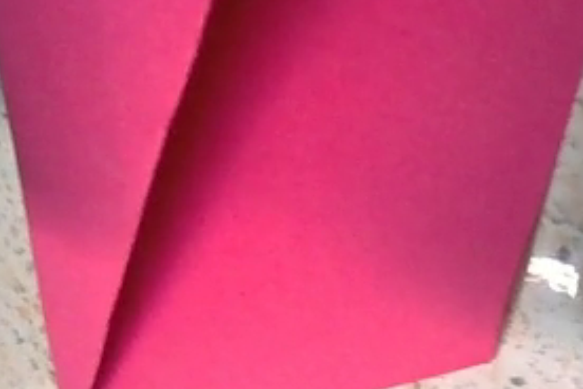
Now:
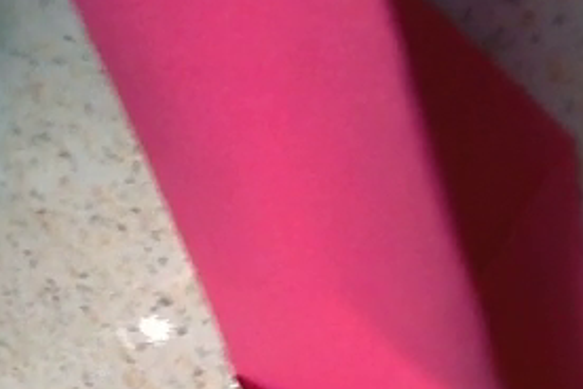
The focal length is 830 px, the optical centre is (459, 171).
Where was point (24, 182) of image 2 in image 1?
out of view
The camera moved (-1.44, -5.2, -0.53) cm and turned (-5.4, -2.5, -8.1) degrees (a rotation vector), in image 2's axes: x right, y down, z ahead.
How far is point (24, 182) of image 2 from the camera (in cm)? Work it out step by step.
Match in image 1: out of view, so can't triangulate
Depth: about 22.1 cm
